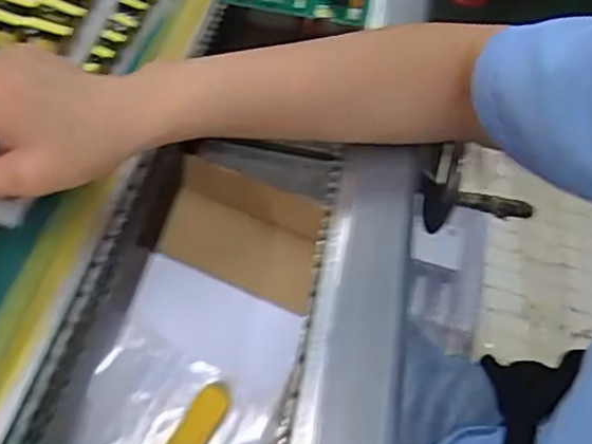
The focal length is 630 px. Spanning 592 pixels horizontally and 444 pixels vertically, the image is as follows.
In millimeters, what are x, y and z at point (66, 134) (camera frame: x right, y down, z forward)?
(-109, -41, 293)

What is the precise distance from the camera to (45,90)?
28.8 cm

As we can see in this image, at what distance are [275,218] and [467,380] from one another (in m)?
0.19

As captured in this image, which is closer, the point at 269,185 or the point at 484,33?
the point at 484,33

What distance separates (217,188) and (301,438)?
9.72 inches

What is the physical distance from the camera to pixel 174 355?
1.399ft

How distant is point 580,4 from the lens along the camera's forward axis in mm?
2492

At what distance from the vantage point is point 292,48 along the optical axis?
36.7 cm

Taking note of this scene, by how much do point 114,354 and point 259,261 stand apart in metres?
0.12

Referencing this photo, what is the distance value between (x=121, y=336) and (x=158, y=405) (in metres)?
0.05

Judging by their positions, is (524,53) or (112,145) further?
(524,53)

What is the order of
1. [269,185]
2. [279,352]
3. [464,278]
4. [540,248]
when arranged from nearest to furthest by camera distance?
1. [279,352]
2. [269,185]
3. [464,278]
4. [540,248]

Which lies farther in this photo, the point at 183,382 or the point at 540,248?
the point at 540,248

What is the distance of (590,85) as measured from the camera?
0.29m

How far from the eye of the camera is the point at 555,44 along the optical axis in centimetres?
33.5

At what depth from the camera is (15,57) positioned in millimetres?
297

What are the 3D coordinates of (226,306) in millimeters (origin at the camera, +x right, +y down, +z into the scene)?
(-49, 58, 449)

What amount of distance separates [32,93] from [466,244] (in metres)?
0.69

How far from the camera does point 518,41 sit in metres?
0.35

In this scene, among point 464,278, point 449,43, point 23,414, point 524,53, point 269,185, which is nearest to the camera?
point 23,414

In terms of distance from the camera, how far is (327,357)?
320 millimetres

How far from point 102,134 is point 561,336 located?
0.77m

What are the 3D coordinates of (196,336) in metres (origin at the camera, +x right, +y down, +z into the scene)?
(-0.068, 0.077, 0.435)
